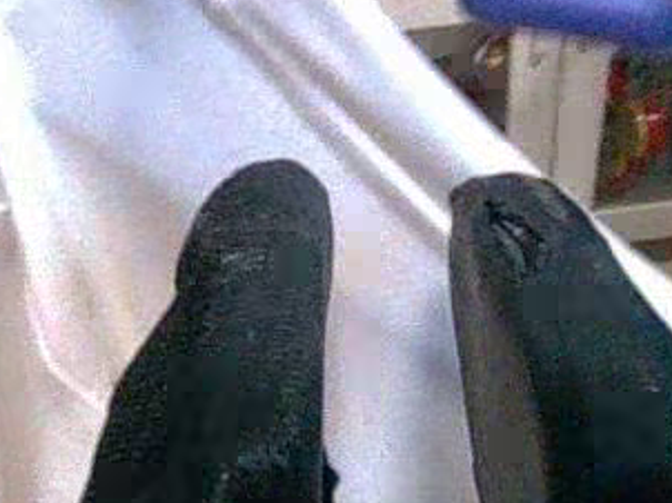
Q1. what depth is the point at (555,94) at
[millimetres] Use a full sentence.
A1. In this image, the depth of the point at (555,94) is roughly 1031 millimetres.

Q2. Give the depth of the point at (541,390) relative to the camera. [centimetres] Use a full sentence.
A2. The point at (541,390) sits 6.6 centimetres from the camera.

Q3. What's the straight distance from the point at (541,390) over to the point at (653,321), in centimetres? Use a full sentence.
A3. The distance from the point at (541,390) to the point at (653,321) is 1.2 centimetres.

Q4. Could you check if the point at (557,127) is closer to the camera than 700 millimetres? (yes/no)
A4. No

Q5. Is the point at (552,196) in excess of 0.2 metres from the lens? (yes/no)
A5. No

